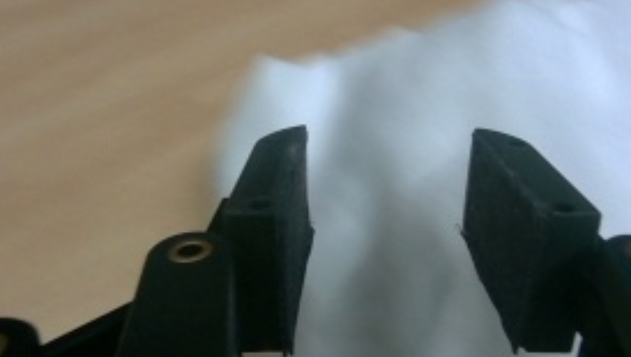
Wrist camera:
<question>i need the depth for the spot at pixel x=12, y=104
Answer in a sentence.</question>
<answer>The spot at pixel x=12, y=104 sits about 28.1 cm away.</answer>
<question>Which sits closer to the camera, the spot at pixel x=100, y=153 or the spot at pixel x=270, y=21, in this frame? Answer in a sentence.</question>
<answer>It's the spot at pixel x=100, y=153.</answer>
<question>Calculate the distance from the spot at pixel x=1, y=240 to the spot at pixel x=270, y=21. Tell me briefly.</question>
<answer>Approximately 19.3 cm.</answer>
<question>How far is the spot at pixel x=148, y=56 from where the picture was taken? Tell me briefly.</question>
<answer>30.4 cm, roughly.</answer>
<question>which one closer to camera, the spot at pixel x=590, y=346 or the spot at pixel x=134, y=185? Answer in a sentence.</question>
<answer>That's the spot at pixel x=590, y=346.</answer>
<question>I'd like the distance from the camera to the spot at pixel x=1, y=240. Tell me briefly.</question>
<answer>Close to 22.9 cm.</answer>
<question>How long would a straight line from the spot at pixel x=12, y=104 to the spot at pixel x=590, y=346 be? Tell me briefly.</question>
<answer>About 30.2 cm apart.</answer>
